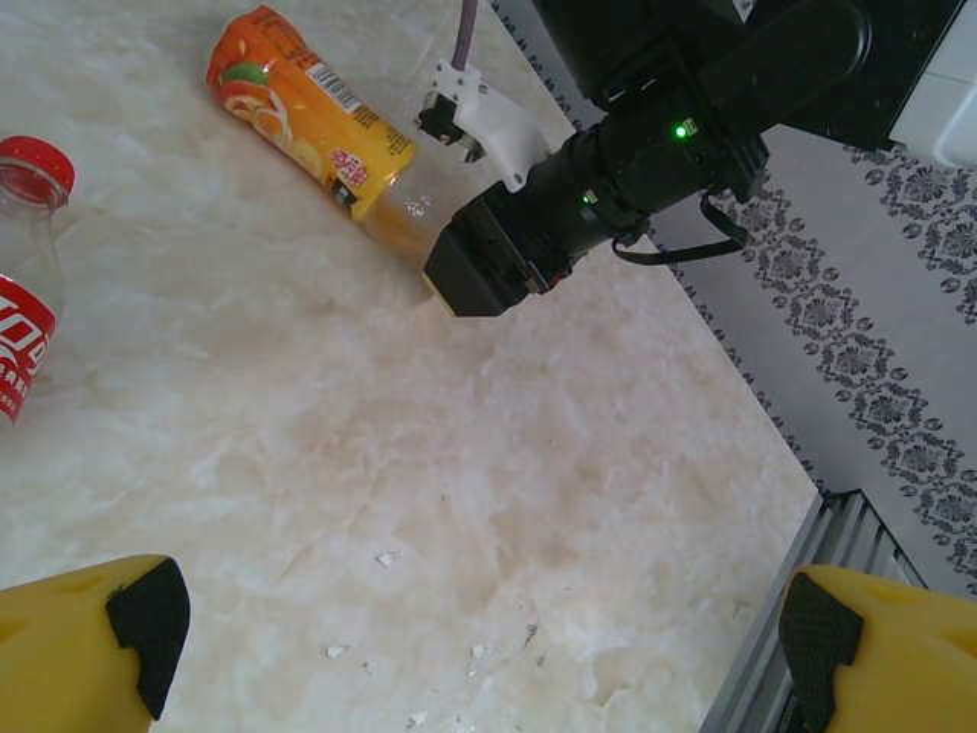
If a vertical crop line were drawn between the bottle at (266, 77) and the cap at (25, 148), which side, right or left, should you keep to retain the bottle at (266, 77)? right
Would telling the robot to swing its gripper rightward in the camera frame send it toward it or away from it, with respect to the bottle at (266, 77)? away from it
